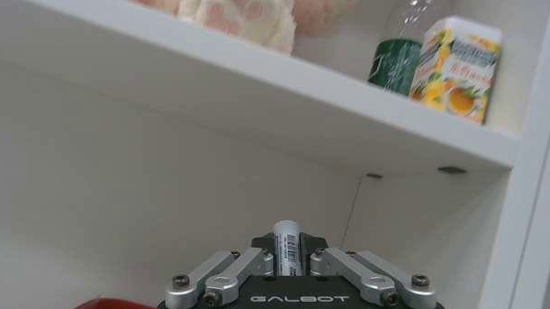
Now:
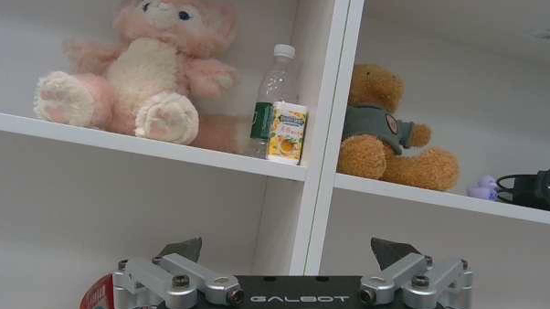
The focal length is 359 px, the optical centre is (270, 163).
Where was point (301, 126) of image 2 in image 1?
[489, 67]
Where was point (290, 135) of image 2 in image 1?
[468, 82]
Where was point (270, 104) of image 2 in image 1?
[411, 41]
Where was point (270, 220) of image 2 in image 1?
[373, 248]
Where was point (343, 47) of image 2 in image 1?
out of view
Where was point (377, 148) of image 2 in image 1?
out of view
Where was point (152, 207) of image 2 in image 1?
[181, 202]
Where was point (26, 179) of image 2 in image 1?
[5, 134]
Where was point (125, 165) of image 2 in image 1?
[152, 133]
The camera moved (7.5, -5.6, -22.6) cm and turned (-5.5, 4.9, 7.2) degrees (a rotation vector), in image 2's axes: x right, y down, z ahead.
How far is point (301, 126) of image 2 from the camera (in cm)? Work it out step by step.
Match in image 1: (489, 67)
Lens distortion: small
Corrected for the turn = (489, 67) rotated by (5.5, -4.9, -7.2) degrees = (440, 10)
Disparity in x = 440 - 301 = 139 px
Pixels from centre = 440 - 270 = 170 px
Depth = (focal length · move right - pixels from centre · move ahead) / disparity = (359 · 7.5 - 170 · (-22.6)) / 139 = (2692.5 - (-3842)) / 139 = 6534.5 / 139 = 47.0 cm
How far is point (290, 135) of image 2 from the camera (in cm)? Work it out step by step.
Match in image 1: (468, 82)
Lens distortion: small
Corrected for the turn = (468, 82) rotated by (5.5, -4.9, -7.2) degrees = (421, 27)
Disparity in x = 421 - 290 = 131 px
Pixels from centre = 421 - 270 = 151 px
Depth = (focal length · move right - pixels from centre · move ahead) / disparity = (359 · 7.5 - 151 · (-22.6)) / 131 = (2692.5 - (-3412.6)) / 131 = 6105.1 / 131 = 46.6 cm
